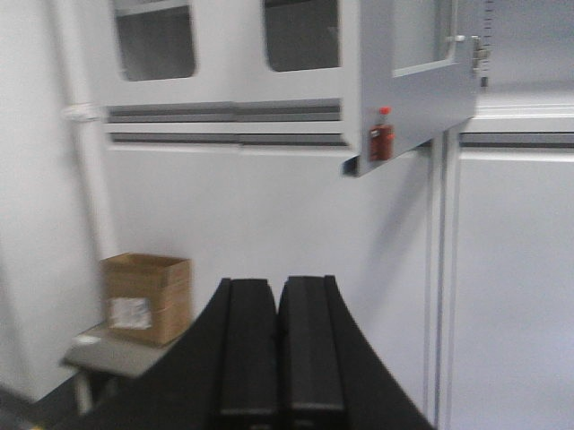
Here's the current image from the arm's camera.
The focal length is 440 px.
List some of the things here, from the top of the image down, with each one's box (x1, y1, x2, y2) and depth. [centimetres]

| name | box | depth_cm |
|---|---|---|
| gray metal cabinet | [442, 149, 574, 430] | 83.7 |
| brown cardboard box | [101, 254, 191, 345] | 110.3 |

